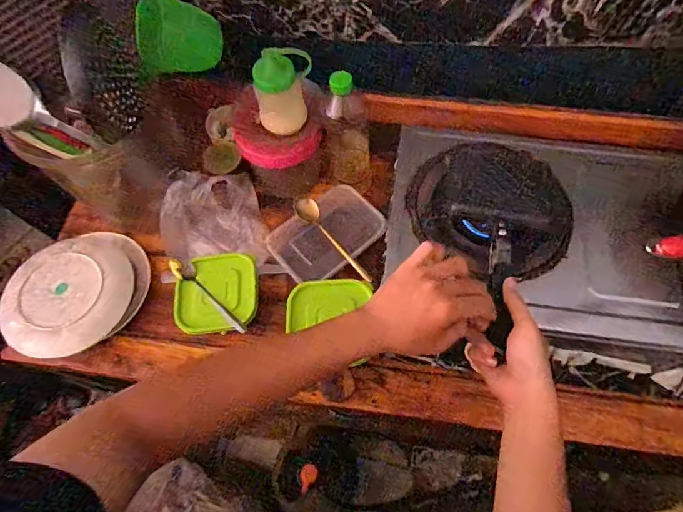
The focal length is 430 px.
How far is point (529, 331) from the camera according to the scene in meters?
0.448

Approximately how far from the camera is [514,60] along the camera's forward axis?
0.731 metres

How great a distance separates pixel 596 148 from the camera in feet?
2.305

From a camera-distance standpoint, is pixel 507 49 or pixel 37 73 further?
pixel 507 49

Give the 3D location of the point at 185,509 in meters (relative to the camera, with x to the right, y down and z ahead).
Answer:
(-0.401, 0.654, 1.119)

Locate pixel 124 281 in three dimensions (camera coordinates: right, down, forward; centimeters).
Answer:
(-34.6, 4.2, 69.7)

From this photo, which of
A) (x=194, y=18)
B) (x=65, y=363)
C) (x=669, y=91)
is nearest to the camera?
(x=194, y=18)

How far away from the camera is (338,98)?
60.6 cm

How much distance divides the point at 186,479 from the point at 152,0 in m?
1.100

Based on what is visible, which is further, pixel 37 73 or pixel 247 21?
pixel 247 21

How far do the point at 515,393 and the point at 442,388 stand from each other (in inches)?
8.70

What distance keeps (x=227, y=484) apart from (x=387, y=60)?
1.123 meters

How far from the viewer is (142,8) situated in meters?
0.593

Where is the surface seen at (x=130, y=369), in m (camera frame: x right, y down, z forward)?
(-0.343, 0.187, 0.713)

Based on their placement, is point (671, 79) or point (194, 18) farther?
point (671, 79)

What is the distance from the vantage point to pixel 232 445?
1.195 metres

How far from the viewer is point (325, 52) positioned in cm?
74.5

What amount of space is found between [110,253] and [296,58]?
0.438 metres

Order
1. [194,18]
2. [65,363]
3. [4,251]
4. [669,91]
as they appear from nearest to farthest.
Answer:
[194,18] < [65,363] < [669,91] < [4,251]

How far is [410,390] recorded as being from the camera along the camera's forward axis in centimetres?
64.9

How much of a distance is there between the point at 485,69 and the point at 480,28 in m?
0.076

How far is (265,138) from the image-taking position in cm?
70.7

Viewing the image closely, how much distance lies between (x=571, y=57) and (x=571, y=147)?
0.158 m
